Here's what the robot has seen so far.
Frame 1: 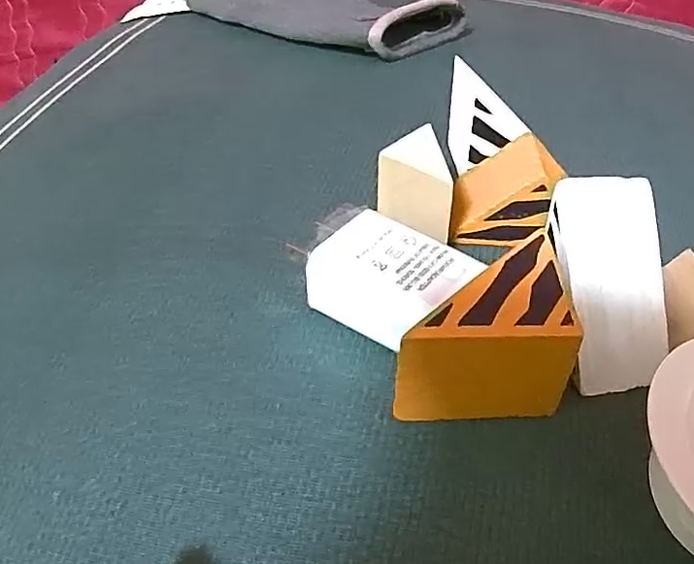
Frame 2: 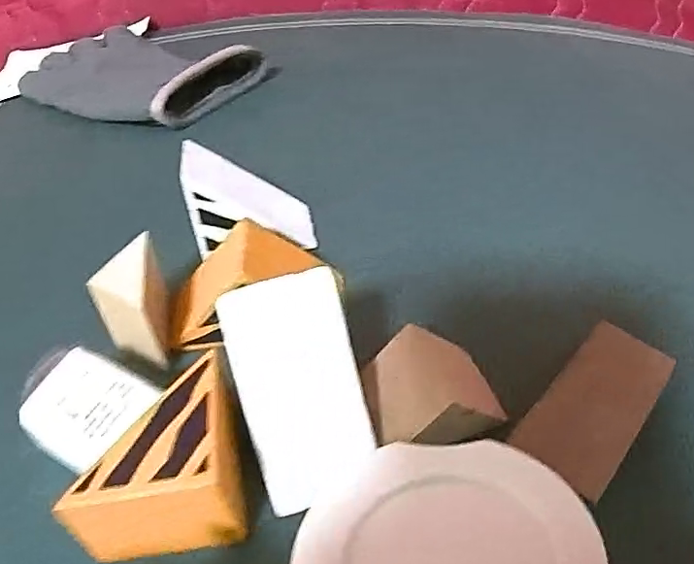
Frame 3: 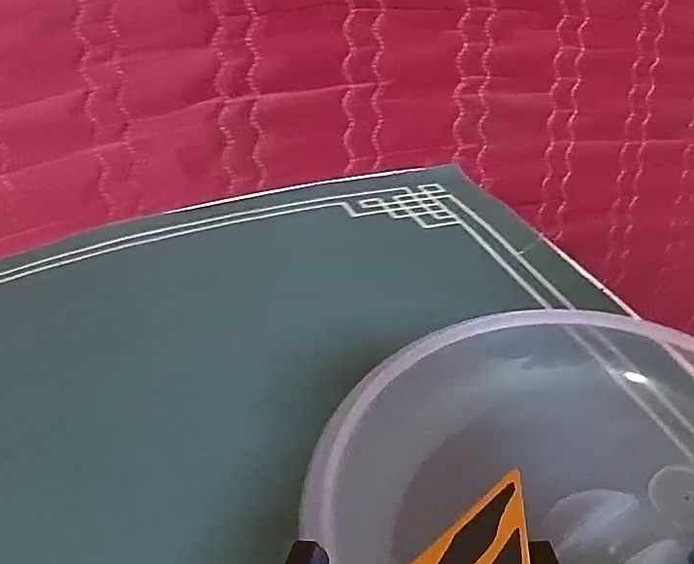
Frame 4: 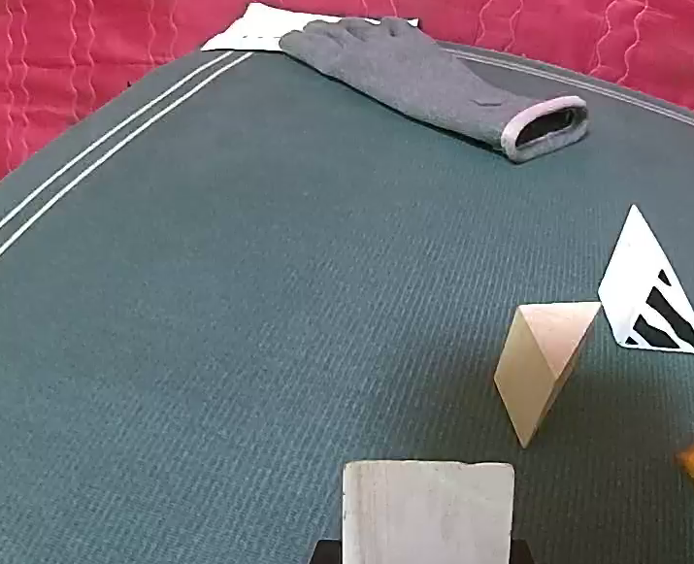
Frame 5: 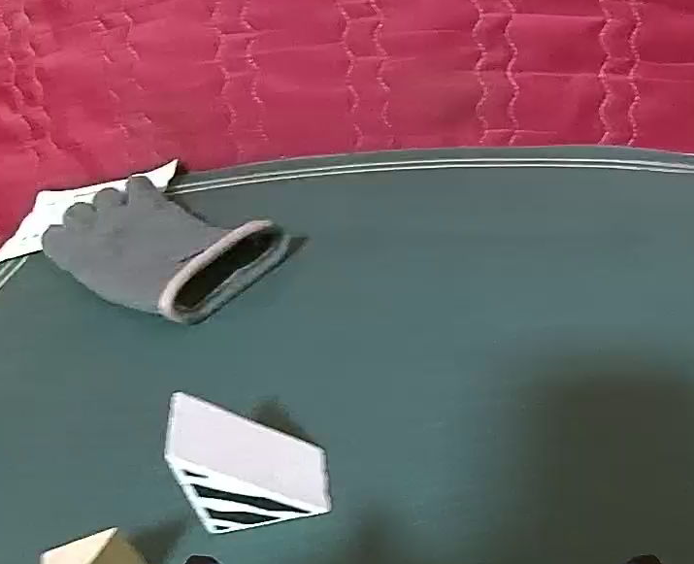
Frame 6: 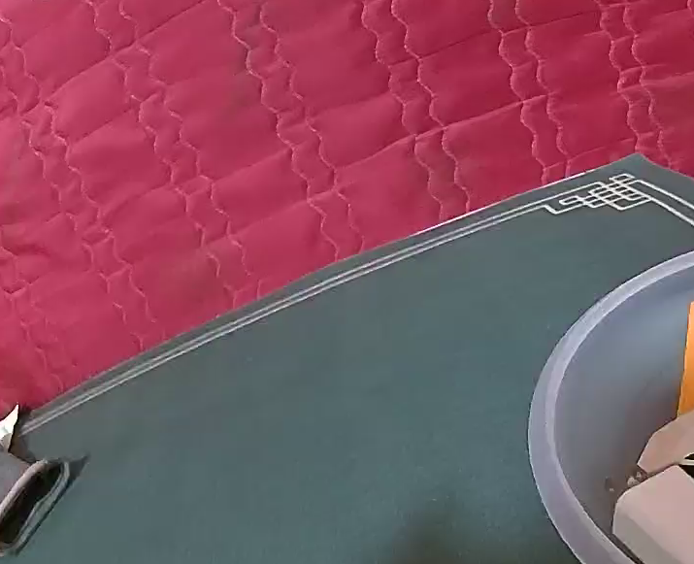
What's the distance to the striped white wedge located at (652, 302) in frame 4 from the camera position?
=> Approx. 176 mm.
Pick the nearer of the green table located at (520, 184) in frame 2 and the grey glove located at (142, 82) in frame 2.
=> The green table.
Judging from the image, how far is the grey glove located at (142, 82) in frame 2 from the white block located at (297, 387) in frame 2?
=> Approx. 269 mm.
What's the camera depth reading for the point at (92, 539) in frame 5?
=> Approx. 156 mm.
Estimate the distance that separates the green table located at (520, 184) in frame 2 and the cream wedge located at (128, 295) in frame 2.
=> Approx. 171 mm.
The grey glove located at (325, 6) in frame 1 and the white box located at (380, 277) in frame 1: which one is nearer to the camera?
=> The white box.
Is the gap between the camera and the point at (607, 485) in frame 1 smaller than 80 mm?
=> No.
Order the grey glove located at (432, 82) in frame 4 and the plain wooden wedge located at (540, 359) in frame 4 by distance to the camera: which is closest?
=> The plain wooden wedge.
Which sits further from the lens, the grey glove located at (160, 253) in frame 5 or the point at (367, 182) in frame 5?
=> The point at (367, 182) in frame 5.
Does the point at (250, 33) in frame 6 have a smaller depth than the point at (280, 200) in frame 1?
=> No.
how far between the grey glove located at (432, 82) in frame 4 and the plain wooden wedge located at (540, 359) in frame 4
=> Approx. 229 mm.
